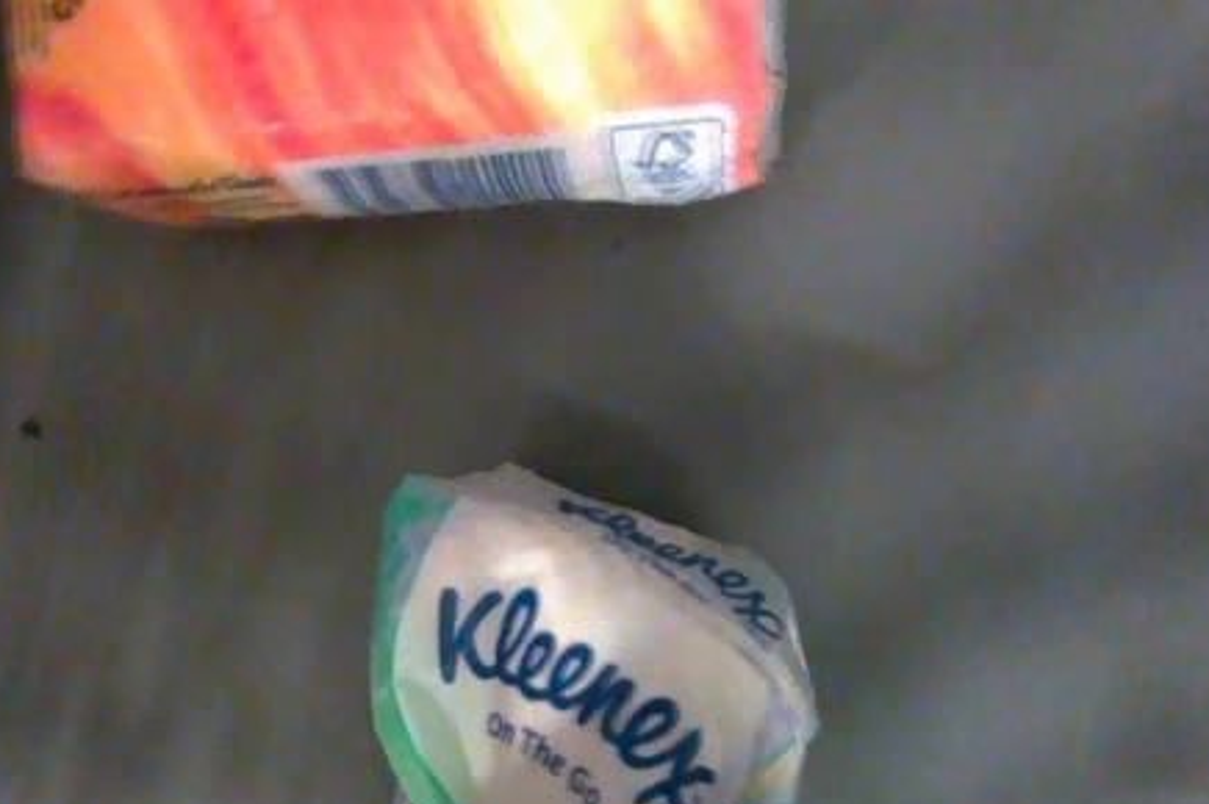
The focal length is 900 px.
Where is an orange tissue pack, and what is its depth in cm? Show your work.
Position in the image: (209, 109)
Opposite edges: (18, 112), (777, 112)
Span in pixels = 777 - 18 = 759 px
Physical span ~ 7.4 cm
Depth = focal length * physical span / span in pixels = 900 * 7.4 / 759 = 8.8 cm
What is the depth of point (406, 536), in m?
0.09
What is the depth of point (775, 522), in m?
0.10
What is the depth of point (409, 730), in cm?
8.0
